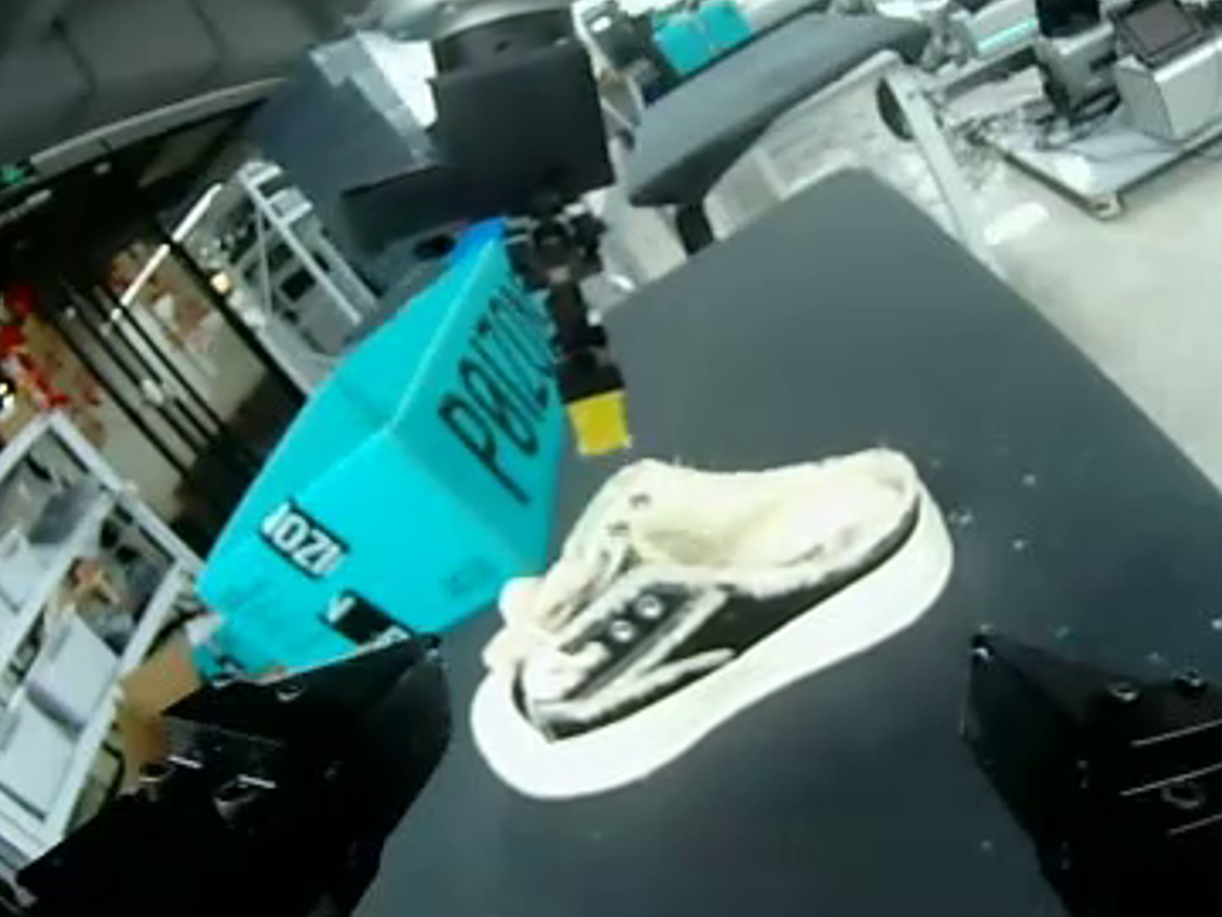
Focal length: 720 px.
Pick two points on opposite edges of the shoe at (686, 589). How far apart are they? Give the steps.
True span ~ 12.5 cm
Endpoints: (619, 472), (750, 702)
Span in pixels = sqrt((750 - 619)**2 + (702 - 472)**2) = 265 px
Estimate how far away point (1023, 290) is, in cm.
165.3
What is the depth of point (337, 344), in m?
3.872
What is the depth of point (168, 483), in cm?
263.4
